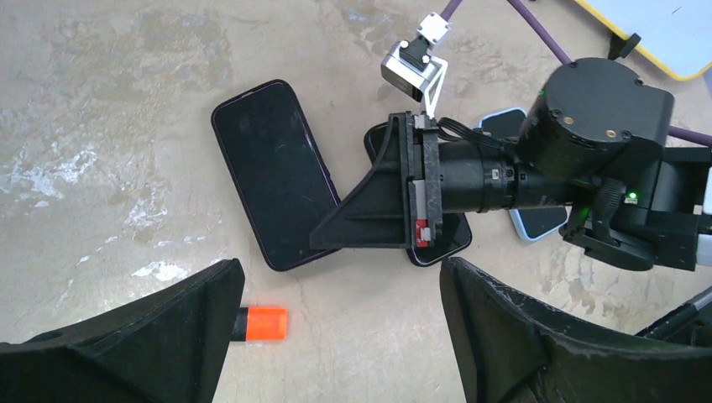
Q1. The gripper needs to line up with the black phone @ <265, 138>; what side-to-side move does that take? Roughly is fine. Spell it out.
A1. Eight centimetres left.

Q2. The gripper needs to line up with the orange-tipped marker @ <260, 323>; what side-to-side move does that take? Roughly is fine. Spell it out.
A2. Eight centimetres left.

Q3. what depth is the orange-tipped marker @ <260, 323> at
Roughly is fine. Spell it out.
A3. Thirty centimetres.

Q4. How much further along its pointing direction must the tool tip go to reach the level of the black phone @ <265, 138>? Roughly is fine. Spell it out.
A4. Nineteen centimetres.

